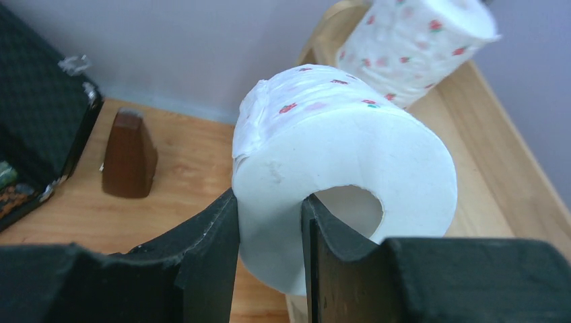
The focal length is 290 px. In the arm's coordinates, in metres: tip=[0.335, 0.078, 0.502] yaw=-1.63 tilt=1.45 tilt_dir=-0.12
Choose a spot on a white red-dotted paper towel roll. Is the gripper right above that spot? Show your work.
White red-dotted paper towel roll: pixel (337, 134)
Where the gripper would land: (271, 194)
Offset right in the picture: about 0.010 m
Offset up in the picture: about 0.008 m
Picture right, in the arm's axes = (cos(yaw), sin(yaw)) = (cos(-1.63), sin(-1.63)) = (-0.059, -0.998)
Picture up, in the arm's axes = (-sin(yaw), cos(yaw)) = (0.998, -0.059)
Move = offset right * picture right + offset up * picture up = 0.010 * (-0.059, -0.998) + 0.008 * (0.998, -0.059) = (0.007, -0.010) m
New position = tip + move = (0.335, 0.078) + (0.007, -0.010) = (0.342, 0.068) m
Length of the move = sqrt(0.007^2 + (-0.010)^2) = 0.012 m
Lined up (within 0.02 m)? 0.012 < 0.02, so yes
